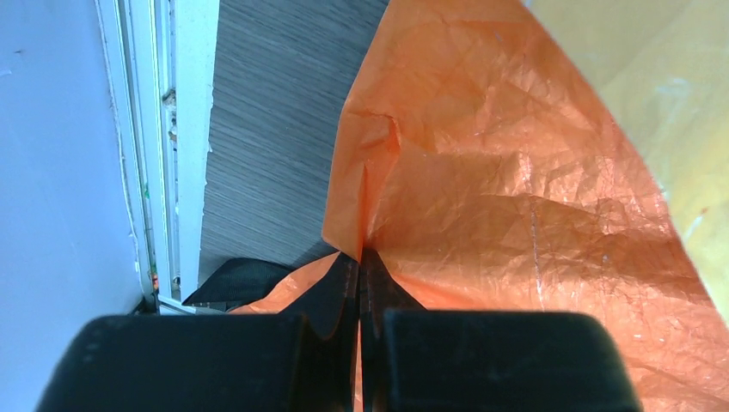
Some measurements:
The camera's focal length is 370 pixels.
Depth estimate for the surface at x=148, y=342, please. Answer in cm. Format: JSON
=> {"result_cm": 3.2}
Depth estimate for the surface at x=89, y=165, please. Answer in cm. Format: JSON
=> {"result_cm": 22.0}
Depth estimate for the surface at x=450, y=143, please. Answer in cm. Format: JSON
=> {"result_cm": 12.6}
Depth estimate for the surface at x=205, y=142, please. Answer in cm. Format: JSON
=> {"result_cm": 15.9}
Depth estimate for the surface at x=25, y=287, please. Answer in cm. Format: JSON
=> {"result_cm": 21.2}
